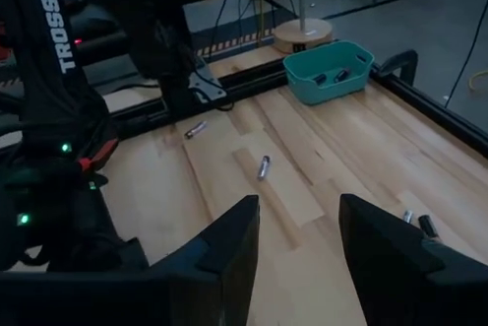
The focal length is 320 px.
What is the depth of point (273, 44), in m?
0.79
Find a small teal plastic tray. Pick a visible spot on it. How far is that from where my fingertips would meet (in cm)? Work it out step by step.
Where the fingertips would meet: at (296, 205), depth ≈ 10.9 cm
Small teal plastic tray: at (335, 56), depth ≈ 64.6 cm
Forward = object depth - fingertip depth = 64.6 - 10.9 = 53.7 cm
Right of the fingertips ≈ 13.2 cm
Down from the fingertips ≈ -20.8 cm
Total distance = sqrt(forward^2 + right^2 + down^2) = sqrt(53.7^2 + 13.2^2 + (-20.8)^2) = 59.1 cm
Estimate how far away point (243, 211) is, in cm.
9.0
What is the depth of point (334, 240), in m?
0.39
